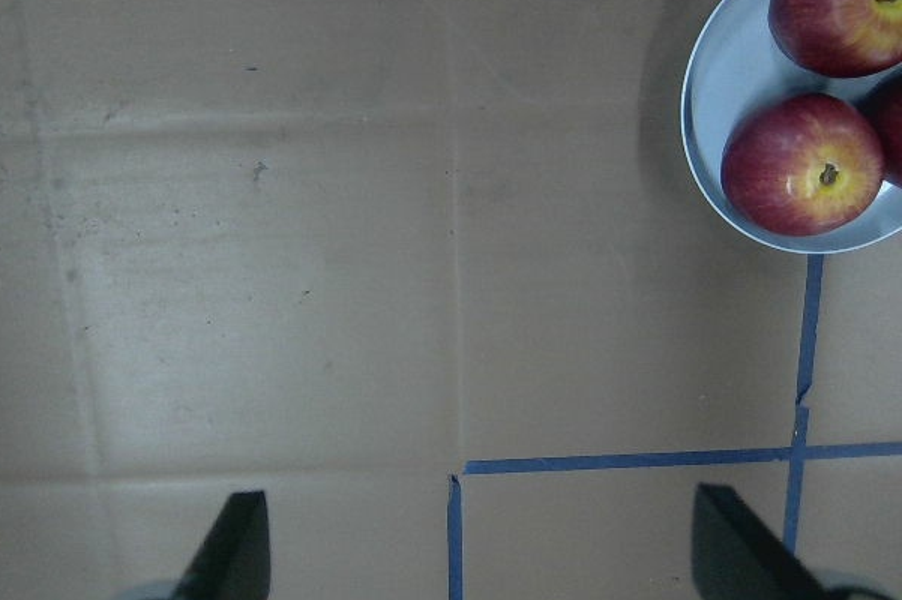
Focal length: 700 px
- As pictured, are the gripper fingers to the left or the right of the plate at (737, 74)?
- Left.
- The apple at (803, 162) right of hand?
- Yep.
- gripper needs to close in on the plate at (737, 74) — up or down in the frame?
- Up.
